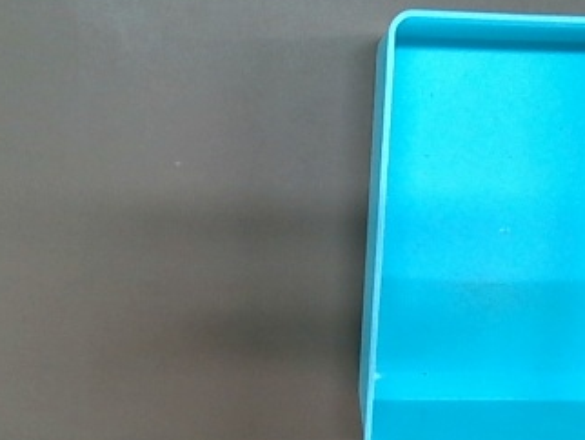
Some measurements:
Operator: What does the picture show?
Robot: Part of an empty bright blue plastic bin with a rounded corner sits on a plain grey-brown surface.
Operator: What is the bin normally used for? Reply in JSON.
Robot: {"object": "bin", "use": "holding and storing items"}
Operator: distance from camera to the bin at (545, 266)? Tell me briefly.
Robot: 578mm.
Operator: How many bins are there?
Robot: There is one bin in view.
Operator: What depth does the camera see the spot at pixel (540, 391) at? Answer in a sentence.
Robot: It's roughly 600mm from the lens.
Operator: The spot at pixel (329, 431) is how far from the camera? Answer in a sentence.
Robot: I'd estimate 602mm.
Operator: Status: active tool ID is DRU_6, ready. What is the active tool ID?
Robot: The active tool ID is DRU_6.
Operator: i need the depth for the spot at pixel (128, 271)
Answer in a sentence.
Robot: That's 566mm.
